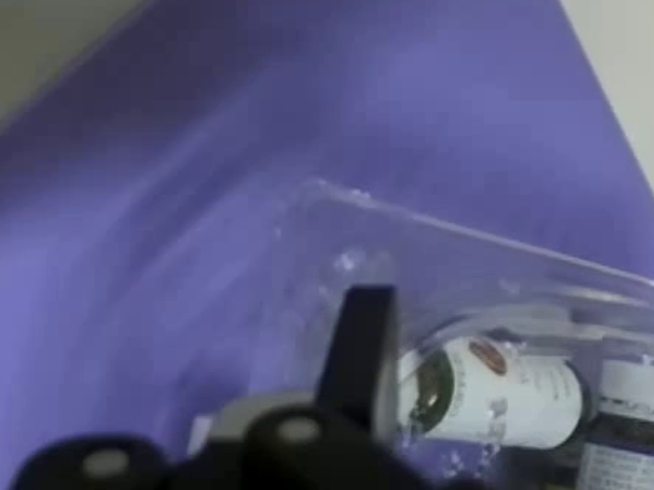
How far from the camera would you say pixel x=192, y=157 is? Give it in m. Just the number. -> 0.24
Can you tell how far pixel x=415, y=422 is from the camera? Give it in m. Just the number. -> 0.25
From where this photo was taken, how far away is pixel x=160, y=143? Give it in m. Just the number. -> 0.23
